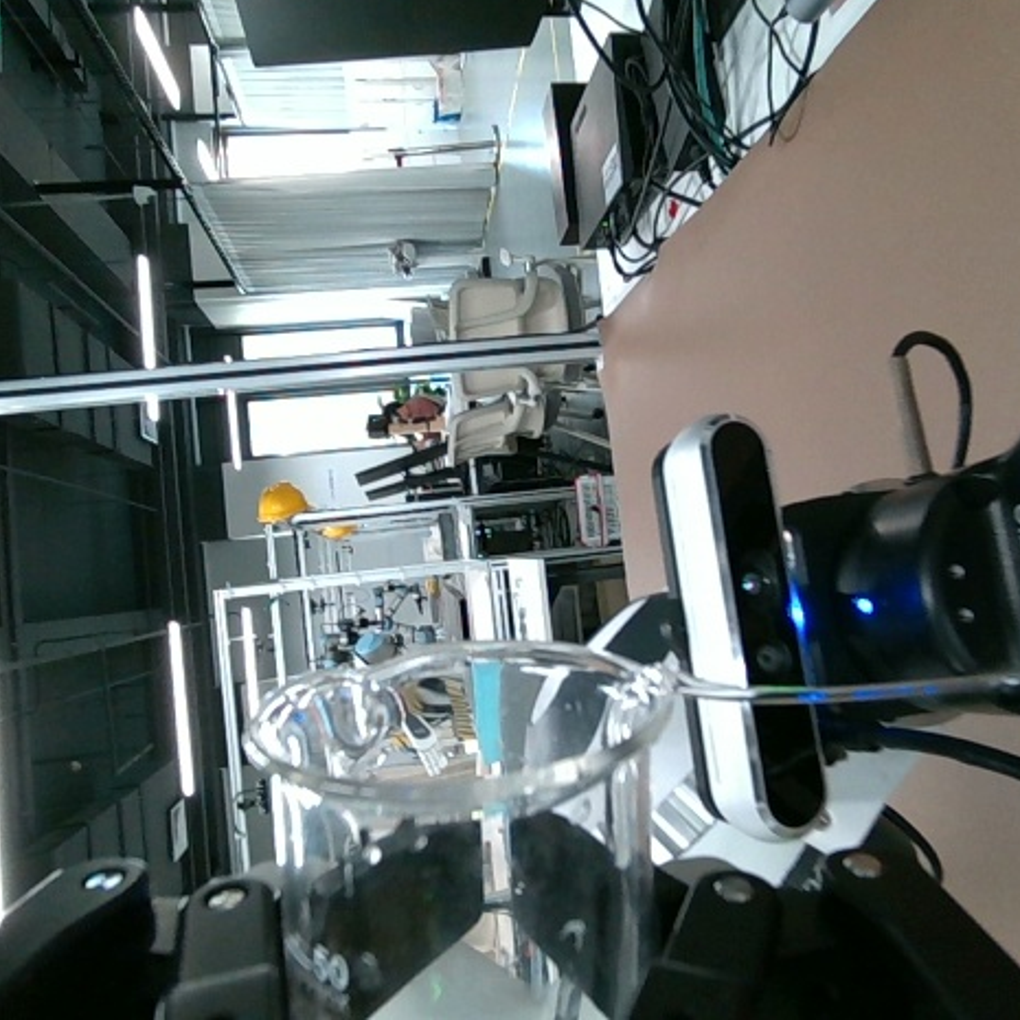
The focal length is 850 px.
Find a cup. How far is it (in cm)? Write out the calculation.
Position in the image: (461, 799)
Endpoints: (279, 831), (648, 831)
Span in the image = 648 - 279 = 369 px
Actual span ≈ 4.3 cm
Depth = focal length * actual span / span in the image = 850 * 4.3 / 369 = 9.9 cm
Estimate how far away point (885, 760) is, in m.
0.27
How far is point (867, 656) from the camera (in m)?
0.26
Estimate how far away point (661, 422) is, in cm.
108.5
